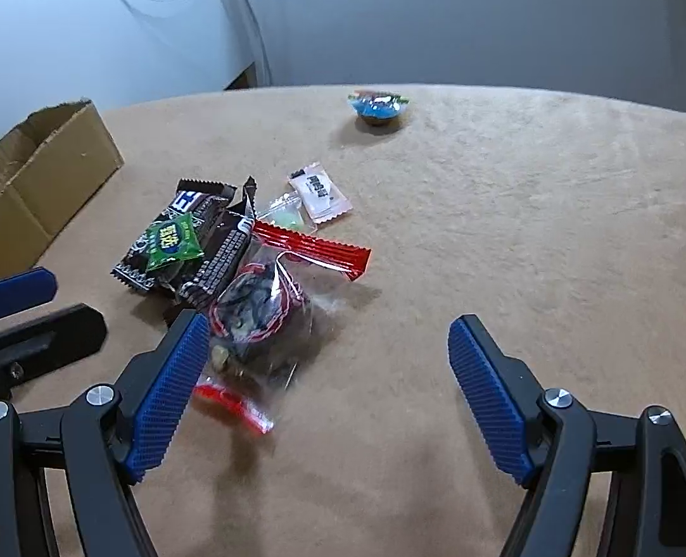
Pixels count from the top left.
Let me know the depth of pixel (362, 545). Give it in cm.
approx. 11 centimeters

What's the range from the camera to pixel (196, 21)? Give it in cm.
approx. 55 centimeters

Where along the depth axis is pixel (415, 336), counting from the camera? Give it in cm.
approx. 16 centimeters

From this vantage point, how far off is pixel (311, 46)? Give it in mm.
approx. 672 millimeters

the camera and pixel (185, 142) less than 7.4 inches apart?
no

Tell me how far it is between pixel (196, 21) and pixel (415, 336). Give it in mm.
approx. 677 millimeters

